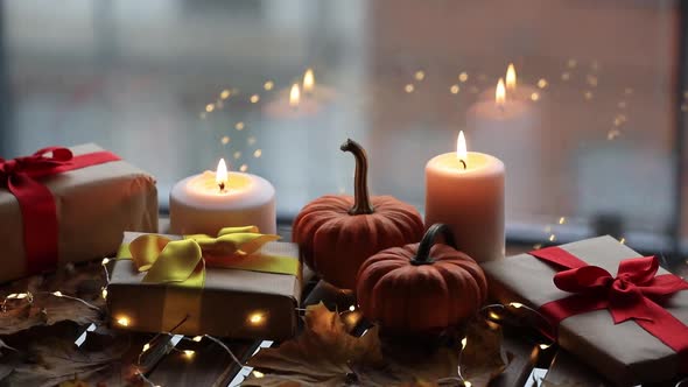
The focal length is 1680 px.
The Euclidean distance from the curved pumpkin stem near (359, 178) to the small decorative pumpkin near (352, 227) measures 0.05 m.
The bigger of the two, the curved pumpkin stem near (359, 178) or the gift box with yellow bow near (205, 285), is the gift box with yellow bow.
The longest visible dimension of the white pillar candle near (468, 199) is 0.12 m.
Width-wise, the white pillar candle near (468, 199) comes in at 0.08 m.
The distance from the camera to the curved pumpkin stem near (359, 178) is 1.57 m.
